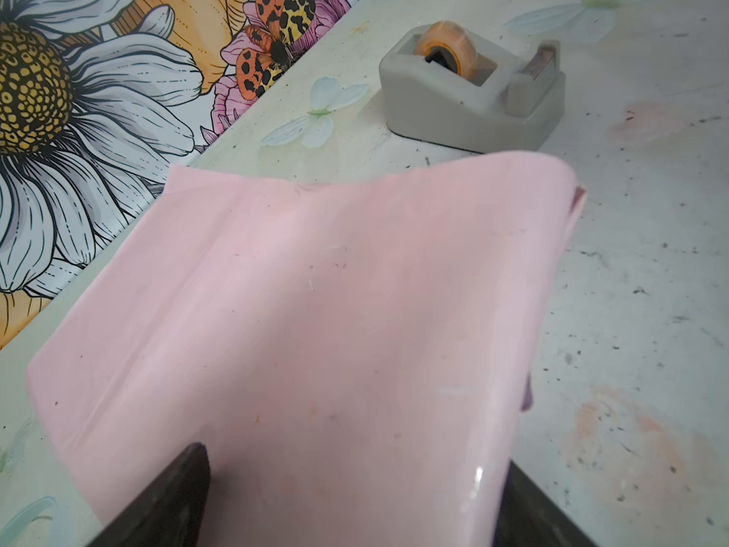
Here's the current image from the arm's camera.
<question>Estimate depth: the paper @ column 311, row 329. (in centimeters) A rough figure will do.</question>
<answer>Around 10cm.</answer>
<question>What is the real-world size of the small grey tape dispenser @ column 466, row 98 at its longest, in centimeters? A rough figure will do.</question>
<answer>It's about 12cm long.</answer>
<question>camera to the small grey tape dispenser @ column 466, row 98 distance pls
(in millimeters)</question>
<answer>That's 207mm.</answer>
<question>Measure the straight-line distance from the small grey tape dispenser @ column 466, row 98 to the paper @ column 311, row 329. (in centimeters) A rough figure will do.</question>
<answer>Around 18cm.</answer>
